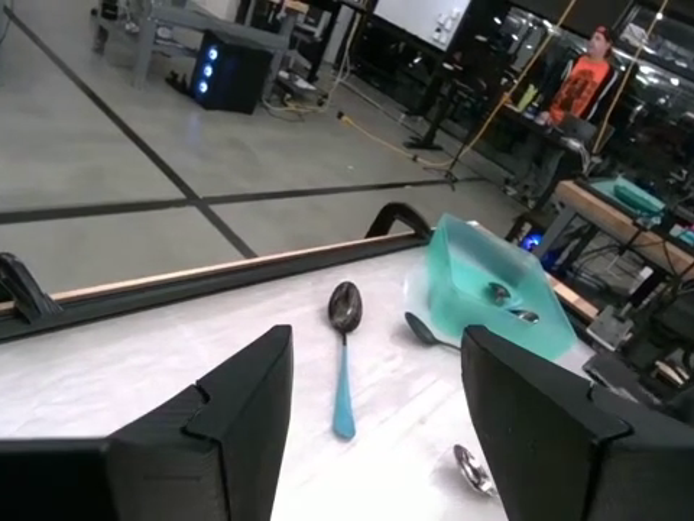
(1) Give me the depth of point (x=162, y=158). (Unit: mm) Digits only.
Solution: 2423
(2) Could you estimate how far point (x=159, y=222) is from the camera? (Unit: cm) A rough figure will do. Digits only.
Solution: 196
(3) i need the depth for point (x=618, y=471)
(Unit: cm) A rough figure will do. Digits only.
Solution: 6
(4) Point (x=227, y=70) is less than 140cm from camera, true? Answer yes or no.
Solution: no
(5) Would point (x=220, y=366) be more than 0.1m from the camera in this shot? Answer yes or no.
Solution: no
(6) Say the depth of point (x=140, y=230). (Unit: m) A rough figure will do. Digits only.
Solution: 1.86
